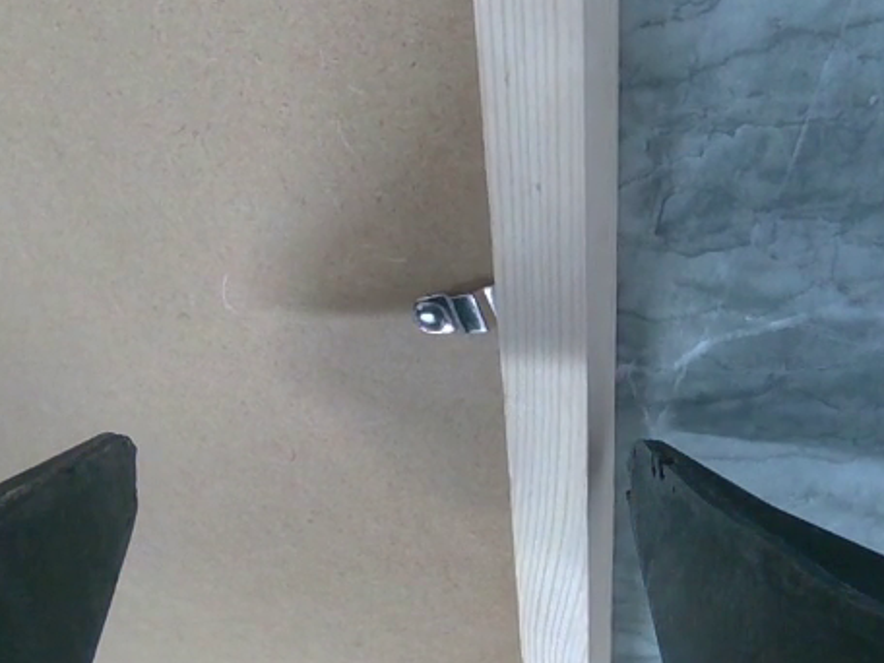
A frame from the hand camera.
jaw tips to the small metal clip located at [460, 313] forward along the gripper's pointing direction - 1.0 inches
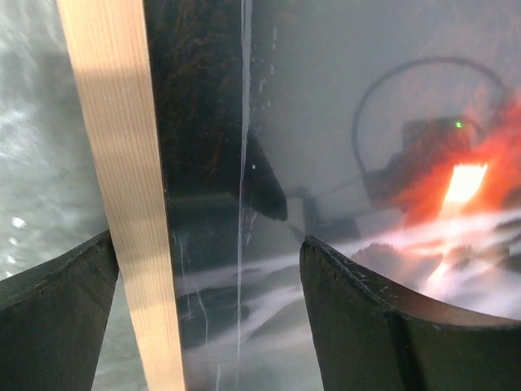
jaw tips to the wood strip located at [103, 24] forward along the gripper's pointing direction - 0.6 inches
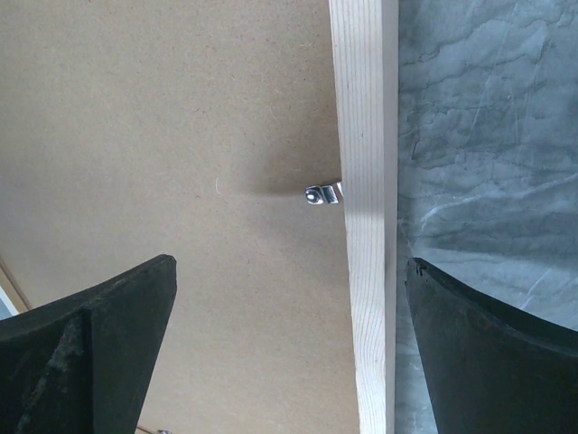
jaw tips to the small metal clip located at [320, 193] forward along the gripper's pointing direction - 1.1 inches
